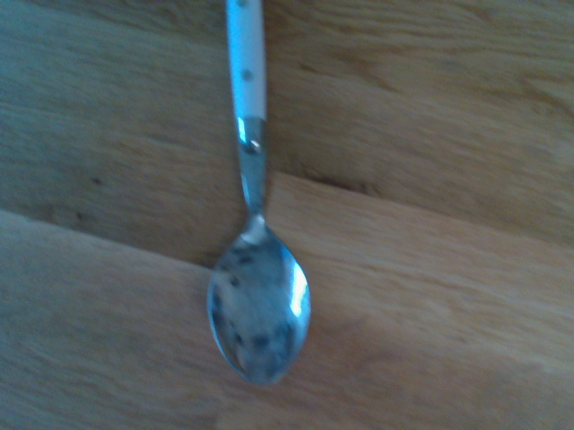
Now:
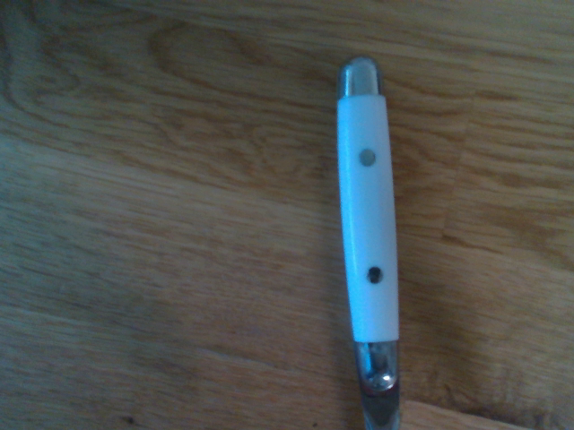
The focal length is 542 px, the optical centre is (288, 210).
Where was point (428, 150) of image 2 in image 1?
[294, 10]
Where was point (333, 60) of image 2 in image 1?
out of view
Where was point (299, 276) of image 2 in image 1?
[207, 91]
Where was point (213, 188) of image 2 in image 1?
[151, 34]
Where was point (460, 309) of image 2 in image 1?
[311, 112]
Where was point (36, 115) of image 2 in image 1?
out of view
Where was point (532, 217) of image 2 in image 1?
[360, 54]
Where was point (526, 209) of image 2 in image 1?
[356, 48]
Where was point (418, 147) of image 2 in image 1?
[287, 8]
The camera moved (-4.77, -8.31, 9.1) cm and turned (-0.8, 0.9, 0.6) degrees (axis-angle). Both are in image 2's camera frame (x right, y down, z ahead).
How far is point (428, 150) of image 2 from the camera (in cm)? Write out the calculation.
In image 1: (294, 10)
Lens distortion: small
Corrected for the turn = (294, 10) rotated by (0.8, -0.9, -0.6) degrees = (283, 1)
Shift in y = 1 - 150 = -149 px
Pixels from centre = 1 - 210 = -209 px
Depth = (focal length * move down - pixels from centre * move ahead) / shift = (542 * (-8.31) - (-209) * 9.1) / (-149) = (-4504.02 - (-1901.9)) / (-149) = -2602.12 / (-149) = 17.5 cm
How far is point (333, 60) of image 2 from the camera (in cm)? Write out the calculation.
In image 1: out of view, so can't triangulate
Depth by eye ≈ 18.0 cm
